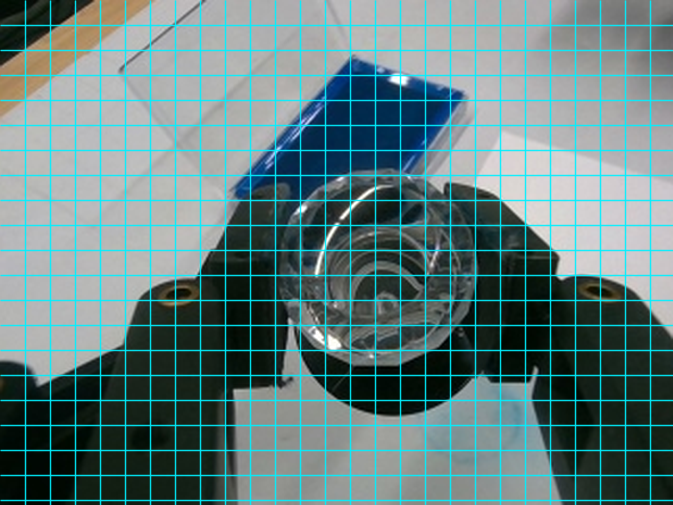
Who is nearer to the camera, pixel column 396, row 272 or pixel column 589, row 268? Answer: Pixel column 396, row 272.
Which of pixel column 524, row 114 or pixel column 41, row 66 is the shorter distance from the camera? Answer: Pixel column 524, row 114.
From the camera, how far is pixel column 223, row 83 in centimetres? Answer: 25.9 cm.
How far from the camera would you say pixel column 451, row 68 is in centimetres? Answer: 31.8 cm.
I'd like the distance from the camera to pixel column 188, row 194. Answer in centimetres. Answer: 28.7 cm.
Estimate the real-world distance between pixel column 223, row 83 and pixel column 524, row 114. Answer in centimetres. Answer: 18.6 cm.
